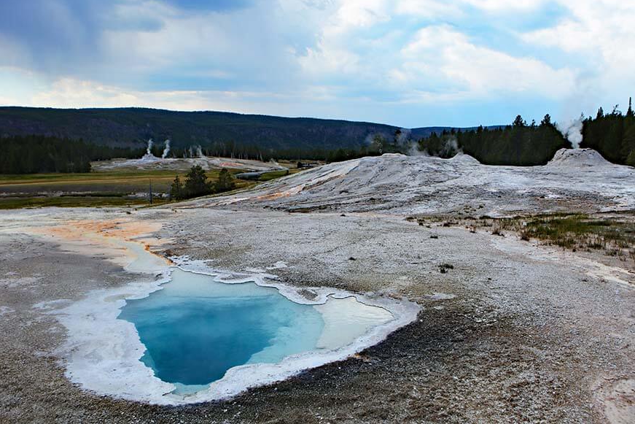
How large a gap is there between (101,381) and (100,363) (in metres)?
0.82

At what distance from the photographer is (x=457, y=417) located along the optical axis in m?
6.21

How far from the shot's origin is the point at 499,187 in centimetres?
3467

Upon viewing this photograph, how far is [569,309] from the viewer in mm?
10460

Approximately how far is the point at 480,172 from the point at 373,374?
3555 centimetres

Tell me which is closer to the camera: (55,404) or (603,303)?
(55,404)

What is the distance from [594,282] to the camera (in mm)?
12536

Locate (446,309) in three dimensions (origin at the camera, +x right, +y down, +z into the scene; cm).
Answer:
(304, 228, 1053)

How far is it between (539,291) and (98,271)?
44.5 feet

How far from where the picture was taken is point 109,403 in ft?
21.9

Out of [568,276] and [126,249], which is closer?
[568,276]

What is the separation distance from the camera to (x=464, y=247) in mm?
17529

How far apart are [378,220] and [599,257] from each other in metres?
12.7

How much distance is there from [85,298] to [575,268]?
14.6 m

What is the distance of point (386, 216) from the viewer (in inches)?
1137

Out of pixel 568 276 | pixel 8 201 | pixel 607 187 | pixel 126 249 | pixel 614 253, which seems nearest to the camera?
pixel 568 276

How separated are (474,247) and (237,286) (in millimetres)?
9688

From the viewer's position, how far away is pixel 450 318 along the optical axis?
9970 millimetres

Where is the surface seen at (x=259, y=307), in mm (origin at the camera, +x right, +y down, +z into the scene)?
(-1523, 2494, 11693)

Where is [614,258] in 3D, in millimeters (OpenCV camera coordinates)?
(10142, 1591, 15252)

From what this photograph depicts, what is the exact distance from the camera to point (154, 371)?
7.98 m

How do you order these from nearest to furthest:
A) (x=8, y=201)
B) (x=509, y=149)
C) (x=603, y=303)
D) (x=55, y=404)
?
1. (x=55, y=404)
2. (x=603, y=303)
3. (x=8, y=201)
4. (x=509, y=149)

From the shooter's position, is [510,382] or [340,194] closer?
[510,382]
